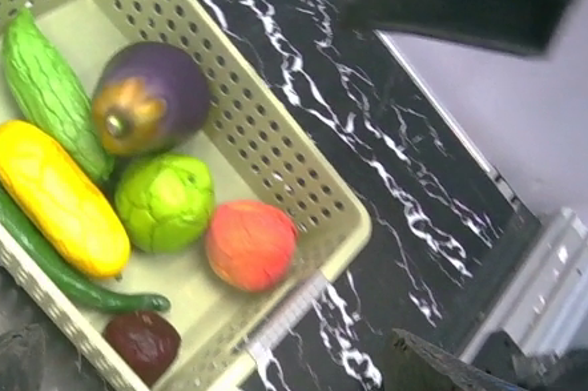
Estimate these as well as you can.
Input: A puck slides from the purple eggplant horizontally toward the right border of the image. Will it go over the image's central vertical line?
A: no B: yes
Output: B
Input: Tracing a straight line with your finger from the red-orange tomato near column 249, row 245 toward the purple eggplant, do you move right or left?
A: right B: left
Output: B
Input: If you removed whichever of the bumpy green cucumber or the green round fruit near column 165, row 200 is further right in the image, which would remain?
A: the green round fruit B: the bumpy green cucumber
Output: B
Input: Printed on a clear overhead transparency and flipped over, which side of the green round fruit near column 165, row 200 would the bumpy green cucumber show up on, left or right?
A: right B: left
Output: A
